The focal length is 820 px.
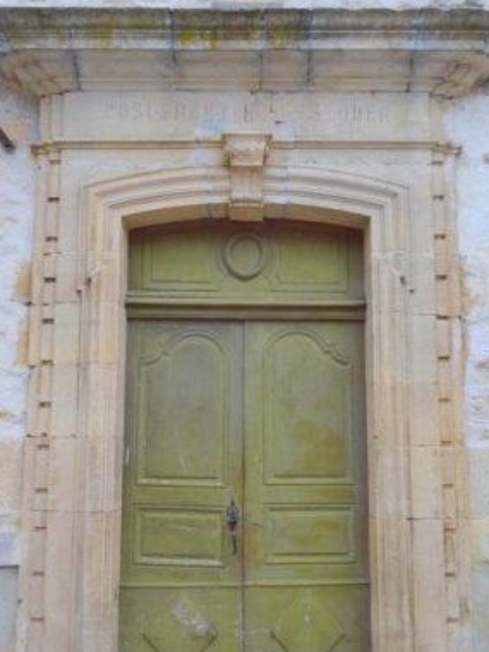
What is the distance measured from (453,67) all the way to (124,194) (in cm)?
178

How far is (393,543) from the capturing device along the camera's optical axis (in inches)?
153

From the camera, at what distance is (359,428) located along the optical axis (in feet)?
13.9

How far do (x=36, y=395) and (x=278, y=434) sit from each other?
1236mm

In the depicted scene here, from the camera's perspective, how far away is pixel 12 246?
416cm

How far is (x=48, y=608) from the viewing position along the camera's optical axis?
385cm

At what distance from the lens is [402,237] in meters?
4.12

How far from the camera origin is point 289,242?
173 inches

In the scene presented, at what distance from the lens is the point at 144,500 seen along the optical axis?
4171 mm

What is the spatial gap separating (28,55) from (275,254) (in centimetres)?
159

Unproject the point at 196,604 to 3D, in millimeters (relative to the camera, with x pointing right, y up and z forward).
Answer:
(-242, -1406, 4103)

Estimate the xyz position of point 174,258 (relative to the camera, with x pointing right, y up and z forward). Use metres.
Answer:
(-0.37, 0.36, 4.36)

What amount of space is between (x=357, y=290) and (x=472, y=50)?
4.33 feet

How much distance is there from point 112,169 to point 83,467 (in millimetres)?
1501

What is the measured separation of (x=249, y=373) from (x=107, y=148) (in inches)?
53.6

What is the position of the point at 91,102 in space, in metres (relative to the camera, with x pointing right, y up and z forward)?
(-0.78, 1.15, 4.22)

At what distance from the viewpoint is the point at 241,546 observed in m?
4.13

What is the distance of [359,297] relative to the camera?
431 centimetres
